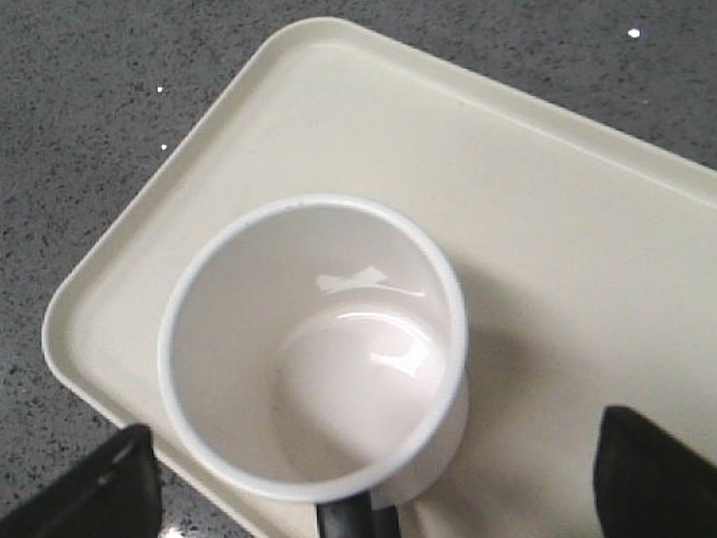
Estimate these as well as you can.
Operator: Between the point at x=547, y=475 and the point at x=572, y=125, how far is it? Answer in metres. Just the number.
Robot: 0.15
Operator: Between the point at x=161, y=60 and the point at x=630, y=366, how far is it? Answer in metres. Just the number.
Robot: 0.29
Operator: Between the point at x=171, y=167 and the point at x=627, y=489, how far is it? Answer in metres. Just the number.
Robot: 0.29
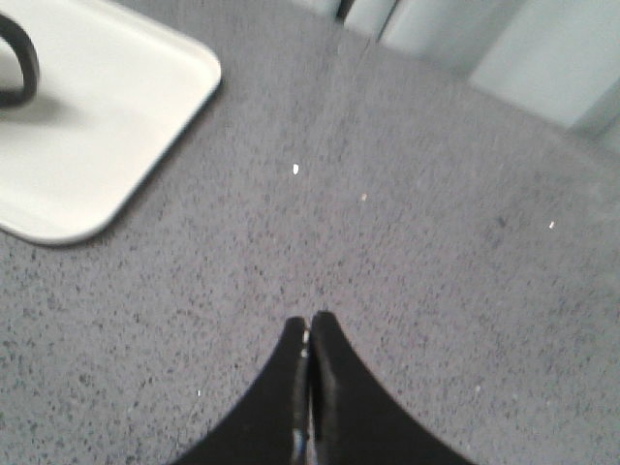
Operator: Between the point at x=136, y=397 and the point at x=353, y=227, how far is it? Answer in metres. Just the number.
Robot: 0.18
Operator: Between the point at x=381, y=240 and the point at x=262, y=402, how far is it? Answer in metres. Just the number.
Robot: 0.28
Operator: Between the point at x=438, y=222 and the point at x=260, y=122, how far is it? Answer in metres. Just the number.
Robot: 0.17
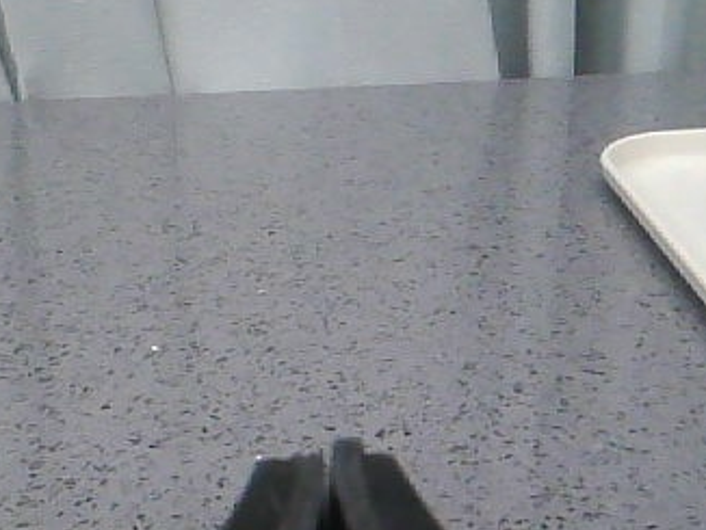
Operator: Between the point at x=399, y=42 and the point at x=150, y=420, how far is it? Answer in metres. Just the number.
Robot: 0.36
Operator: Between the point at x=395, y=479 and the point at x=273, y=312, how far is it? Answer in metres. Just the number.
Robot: 0.24
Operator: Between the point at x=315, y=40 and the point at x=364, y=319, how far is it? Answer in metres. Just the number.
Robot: 0.29
